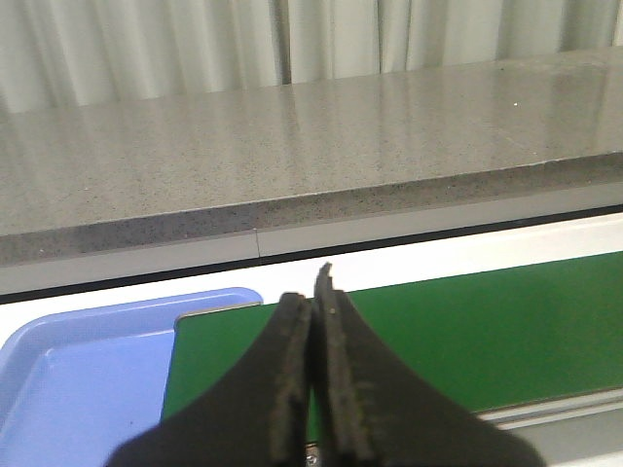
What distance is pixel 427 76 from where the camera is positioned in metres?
1.09

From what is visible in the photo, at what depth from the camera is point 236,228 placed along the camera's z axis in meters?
0.59

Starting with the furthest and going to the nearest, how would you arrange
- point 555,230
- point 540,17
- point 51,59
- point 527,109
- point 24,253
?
point 540,17, point 51,59, point 527,109, point 555,230, point 24,253

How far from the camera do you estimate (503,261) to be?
0.59m

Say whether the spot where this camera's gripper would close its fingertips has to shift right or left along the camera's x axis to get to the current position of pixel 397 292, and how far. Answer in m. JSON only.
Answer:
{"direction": "right", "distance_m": 0.078}

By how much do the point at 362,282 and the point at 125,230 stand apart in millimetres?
286

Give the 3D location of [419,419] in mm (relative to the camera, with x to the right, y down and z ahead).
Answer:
(13, 26, 60)

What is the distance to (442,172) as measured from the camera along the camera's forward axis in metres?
0.61

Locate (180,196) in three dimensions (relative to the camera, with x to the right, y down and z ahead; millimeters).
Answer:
(-166, -23, 607)

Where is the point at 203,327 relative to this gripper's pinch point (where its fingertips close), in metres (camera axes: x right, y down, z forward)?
(-0.093, 0.064, 0.297)

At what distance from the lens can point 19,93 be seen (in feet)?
3.39

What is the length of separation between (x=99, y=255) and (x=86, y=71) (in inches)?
24.13

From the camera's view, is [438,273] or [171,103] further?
[171,103]

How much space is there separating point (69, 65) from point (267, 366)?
1.10m

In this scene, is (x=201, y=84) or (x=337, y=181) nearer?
(x=337, y=181)

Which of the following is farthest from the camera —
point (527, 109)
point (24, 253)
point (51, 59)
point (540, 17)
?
point (540, 17)

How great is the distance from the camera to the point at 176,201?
0.59 meters

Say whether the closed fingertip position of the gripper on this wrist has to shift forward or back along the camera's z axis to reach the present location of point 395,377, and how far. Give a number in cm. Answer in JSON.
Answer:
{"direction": "back", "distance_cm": 4.3}

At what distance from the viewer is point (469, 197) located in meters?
0.62

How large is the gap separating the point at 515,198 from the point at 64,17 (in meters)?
0.91

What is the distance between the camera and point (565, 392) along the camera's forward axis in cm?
32.4

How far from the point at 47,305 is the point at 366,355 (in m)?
0.59

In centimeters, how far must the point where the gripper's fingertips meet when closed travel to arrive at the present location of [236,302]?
40.8

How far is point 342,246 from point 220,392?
56.2cm

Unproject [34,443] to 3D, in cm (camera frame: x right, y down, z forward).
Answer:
(-23.5, 19.4, 41.0)

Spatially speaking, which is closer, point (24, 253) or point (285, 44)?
point (24, 253)

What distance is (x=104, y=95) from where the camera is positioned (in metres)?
1.06
